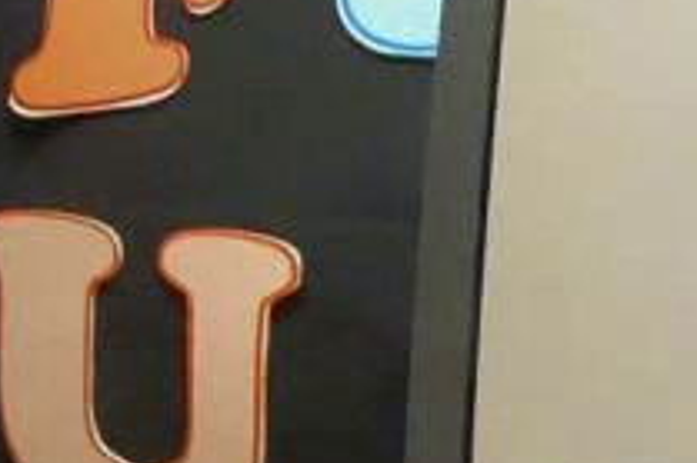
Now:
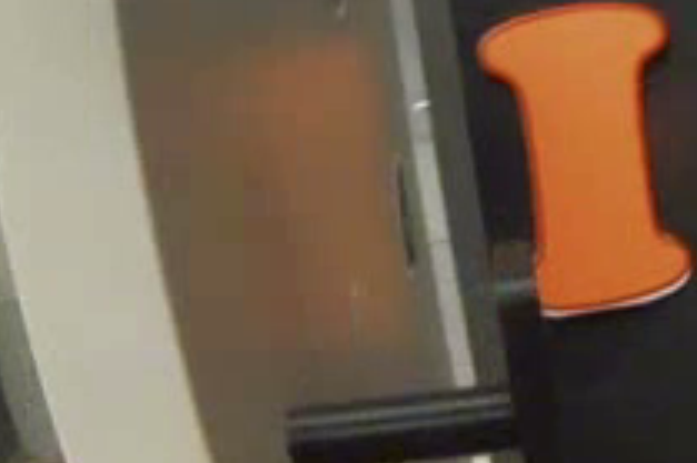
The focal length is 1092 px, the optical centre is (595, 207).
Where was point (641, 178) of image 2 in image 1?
out of view
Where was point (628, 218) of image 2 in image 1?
out of view
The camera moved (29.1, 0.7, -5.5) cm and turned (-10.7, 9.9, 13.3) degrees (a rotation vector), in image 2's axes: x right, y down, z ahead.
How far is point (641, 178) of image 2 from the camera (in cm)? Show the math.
In image 1: out of view, so can't triangulate
Depth by eye: about 91.2 cm
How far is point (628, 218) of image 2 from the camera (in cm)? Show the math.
In image 1: out of view, so can't triangulate
Depth by eye: about 91.5 cm
